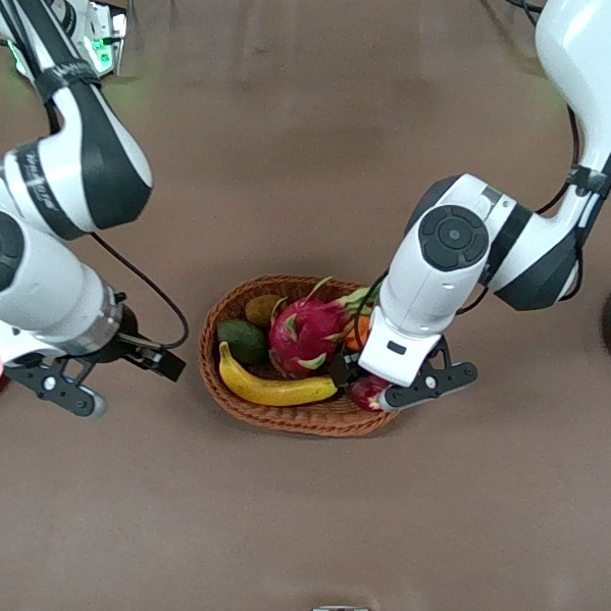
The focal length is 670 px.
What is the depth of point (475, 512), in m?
1.016
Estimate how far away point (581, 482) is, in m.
1.026
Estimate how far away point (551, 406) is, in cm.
107.2
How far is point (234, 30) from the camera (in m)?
1.347
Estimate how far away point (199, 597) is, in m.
0.983
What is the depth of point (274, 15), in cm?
134.6
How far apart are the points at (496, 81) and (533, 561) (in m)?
0.862
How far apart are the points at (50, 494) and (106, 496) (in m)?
0.088
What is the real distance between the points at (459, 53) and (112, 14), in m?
0.700
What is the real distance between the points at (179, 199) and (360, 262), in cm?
35.0
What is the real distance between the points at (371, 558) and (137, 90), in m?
0.950
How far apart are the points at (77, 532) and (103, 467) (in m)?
0.100
